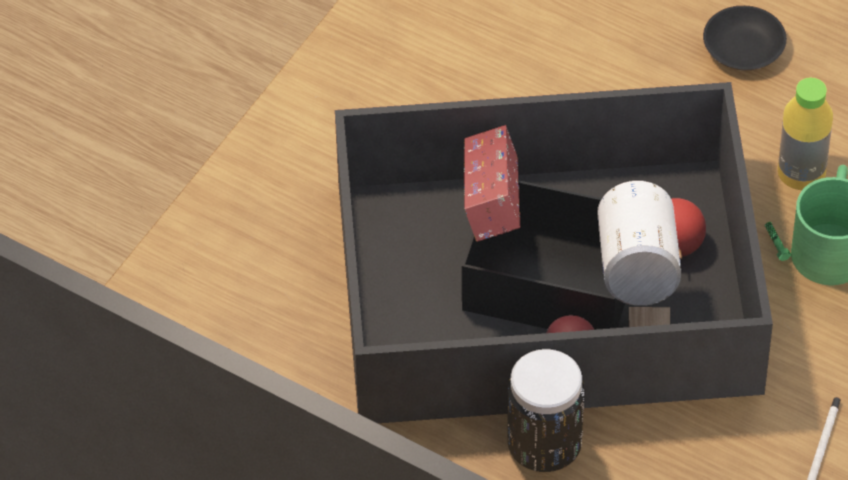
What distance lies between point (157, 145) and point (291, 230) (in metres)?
1.297

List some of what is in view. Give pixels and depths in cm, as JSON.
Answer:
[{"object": "mug", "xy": [822, 230], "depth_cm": 360.3}, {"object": "box", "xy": [491, 183], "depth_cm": 343.3}]

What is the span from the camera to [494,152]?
3.505 metres

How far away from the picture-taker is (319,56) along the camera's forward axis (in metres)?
3.753

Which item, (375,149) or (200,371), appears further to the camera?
(375,149)

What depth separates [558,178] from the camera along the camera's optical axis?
3.648 metres

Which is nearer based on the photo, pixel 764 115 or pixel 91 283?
pixel 91 283

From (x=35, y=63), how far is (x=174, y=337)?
1.934 meters

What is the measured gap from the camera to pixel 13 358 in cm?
329.1

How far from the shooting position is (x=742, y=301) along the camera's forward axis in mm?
3541

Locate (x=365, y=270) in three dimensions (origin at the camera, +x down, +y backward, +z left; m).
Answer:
(0.031, -3.581, 0.059)

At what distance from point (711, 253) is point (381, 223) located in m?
0.336

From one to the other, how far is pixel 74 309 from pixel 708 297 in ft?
2.358

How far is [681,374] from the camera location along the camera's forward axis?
3448 millimetres

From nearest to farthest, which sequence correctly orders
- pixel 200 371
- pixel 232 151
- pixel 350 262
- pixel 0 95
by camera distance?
pixel 200 371
pixel 350 262
pixel 232 151
pixel 0 95

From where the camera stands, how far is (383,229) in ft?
11.849

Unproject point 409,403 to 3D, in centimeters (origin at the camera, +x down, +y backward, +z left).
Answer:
(15.9, -345.0, 1.4)

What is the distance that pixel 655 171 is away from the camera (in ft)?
11.982
